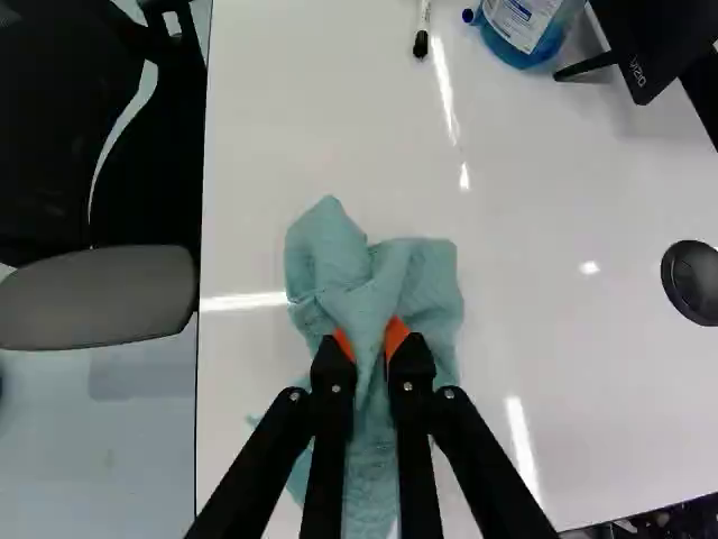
(1) Is the towel located at x=421, y=275 out past 370mm from the camera?
Options: No | Yes
Solution: No
(2) From where the camera sits, does the tabletop located at x=561, y=371 lie nearer than the monitor stand located at x=589, y=63?
Options: No | Yes
Solution: Yes
(3) For this image, determine the depth of the spot at pixel x=233, y=518.
Options: 142mm | 79mm | 254mm | 44mm
Solution: 79mm
(4) How do the marker located at x=421, y=28 and the spot at pixel x=342, y=473 compare, which is closer to the camera?
Options: the marker located at x=421, y=28 | the spot at pixel x=342, y=473
Solution: the spot at pixel x=342, y=473
